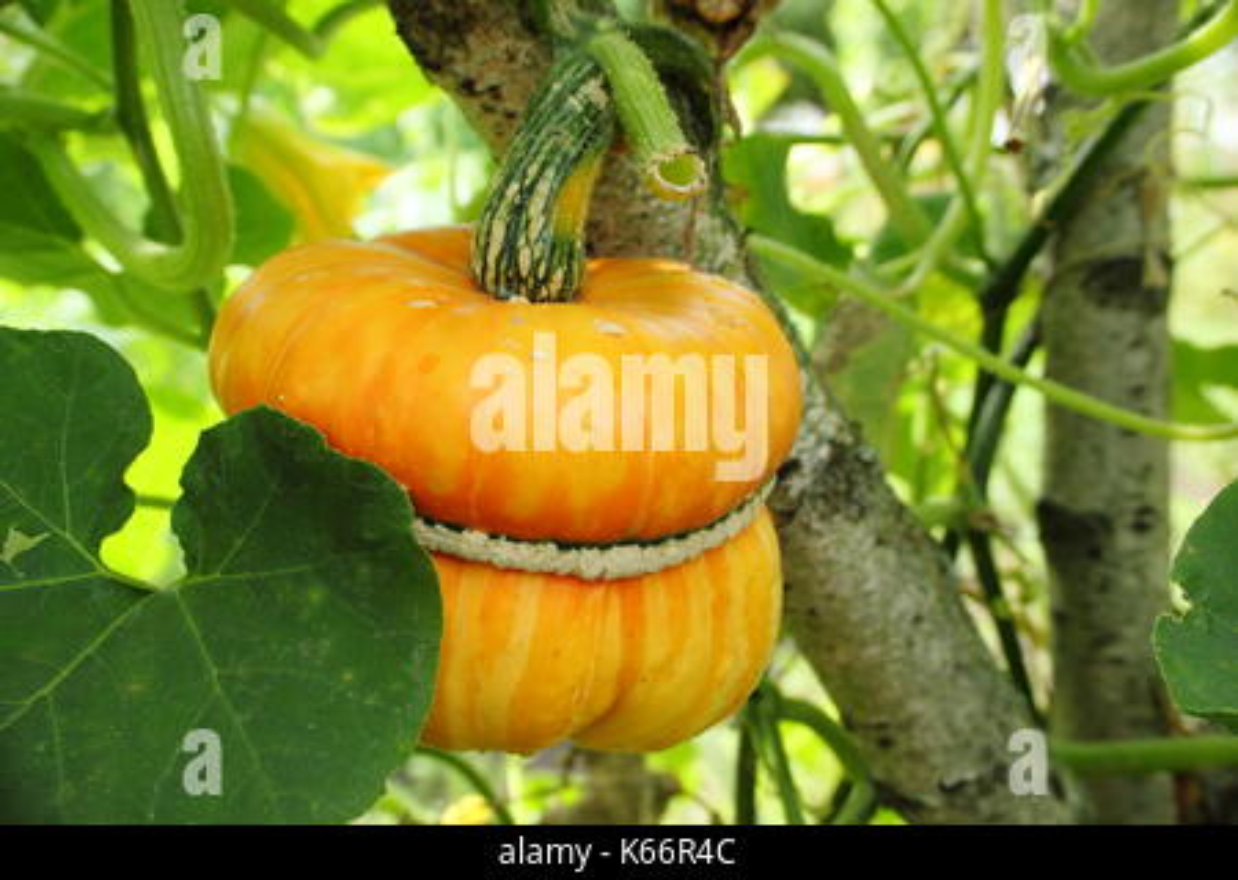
In person, which is bigger, the ridged stem seen at (546,188) or the gourd seen at (546,515)?
Options: the gourd | the ridged stem
the gourd
What's the camera depth reading for the gourd seen at (546,515)?
Options: 28 centimeters | 56 centimeters
56 centimeters
For a 1.5 centimeters opening, is the ridged stem seen at (546,188) narrow enough?
Options: Yes | No
No
